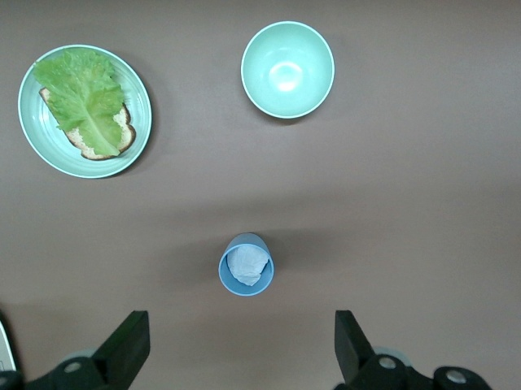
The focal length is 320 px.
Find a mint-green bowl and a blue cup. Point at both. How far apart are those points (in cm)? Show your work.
Mint-green bowl: pixel (288, 64), depth ≈ 48.6 cm
Blue cup: pixel (247, 239), depth ≈ 50.4 cm
Offset in the image plane ≈ 28.0 cm
Depth offset = 50.4 − 48.6 = 1.8 cm
Total distance = √(offset in the image plane² + depth offset²) = √(28.0² + 1.8²) = 28.1 cm
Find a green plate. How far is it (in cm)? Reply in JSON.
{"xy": [47, 140], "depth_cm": 49.7}
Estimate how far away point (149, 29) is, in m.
0.485
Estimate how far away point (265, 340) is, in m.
0.583
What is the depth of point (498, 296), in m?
0.582
